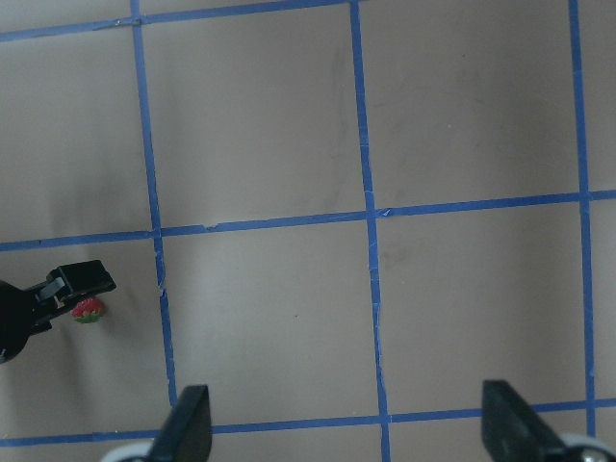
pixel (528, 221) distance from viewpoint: 49.4 cm.
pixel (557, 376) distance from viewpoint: 50.5 cm.
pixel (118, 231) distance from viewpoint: 50.9 cm.
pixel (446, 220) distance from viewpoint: 49.7 cm.
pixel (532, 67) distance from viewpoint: 48.2 cm.
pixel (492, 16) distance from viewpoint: 48.0 cm.
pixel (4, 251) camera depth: 51.4 cm.
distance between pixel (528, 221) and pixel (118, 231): 46.0 cm.
